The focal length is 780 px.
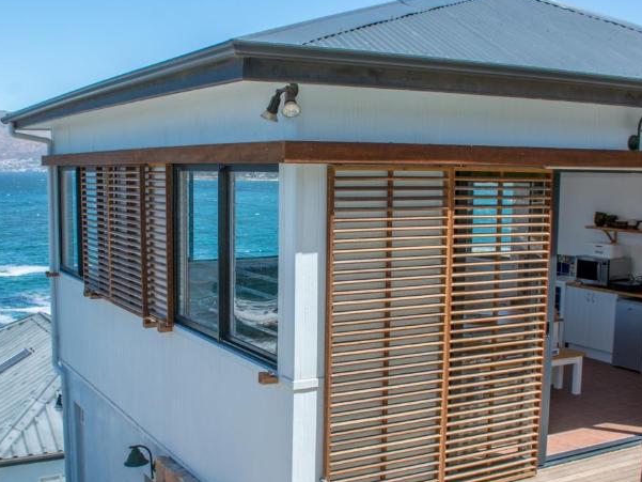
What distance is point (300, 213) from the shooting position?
199 inches

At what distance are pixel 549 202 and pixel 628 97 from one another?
956 mm

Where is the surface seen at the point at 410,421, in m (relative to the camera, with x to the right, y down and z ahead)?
(0.65, 1.31, 5.66)

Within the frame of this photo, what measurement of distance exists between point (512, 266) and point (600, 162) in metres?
1.14

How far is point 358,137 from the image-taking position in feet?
17.1

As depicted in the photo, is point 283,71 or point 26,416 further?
point 26,416

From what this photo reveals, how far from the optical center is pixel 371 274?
5.36 m

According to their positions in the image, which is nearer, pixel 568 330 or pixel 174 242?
pixel 174 242

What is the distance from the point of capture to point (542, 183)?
6.20m

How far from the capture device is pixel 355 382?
5360 mm

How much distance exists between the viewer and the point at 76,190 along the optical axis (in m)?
9.63

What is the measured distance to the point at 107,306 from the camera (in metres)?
8.86

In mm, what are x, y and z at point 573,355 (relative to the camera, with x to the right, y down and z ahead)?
(2764, 1261, 8717)

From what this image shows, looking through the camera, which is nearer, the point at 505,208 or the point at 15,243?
the point at 505,208

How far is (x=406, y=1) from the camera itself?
22.8 feet

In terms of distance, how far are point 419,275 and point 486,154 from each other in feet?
3.30

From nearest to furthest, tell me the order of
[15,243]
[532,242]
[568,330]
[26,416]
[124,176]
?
[532,242] < [124,176] < [568,330] < [26,416] < [15,243]

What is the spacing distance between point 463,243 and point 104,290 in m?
4.60

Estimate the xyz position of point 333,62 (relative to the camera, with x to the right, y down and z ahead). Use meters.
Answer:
(0.07, -1.05, 4.63)

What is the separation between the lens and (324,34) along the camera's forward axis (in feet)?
16.9

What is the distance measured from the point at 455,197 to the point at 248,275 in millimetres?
1672

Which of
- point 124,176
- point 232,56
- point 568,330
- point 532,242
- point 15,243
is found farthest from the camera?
point 15,243

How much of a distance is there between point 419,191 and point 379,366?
1.26 meters
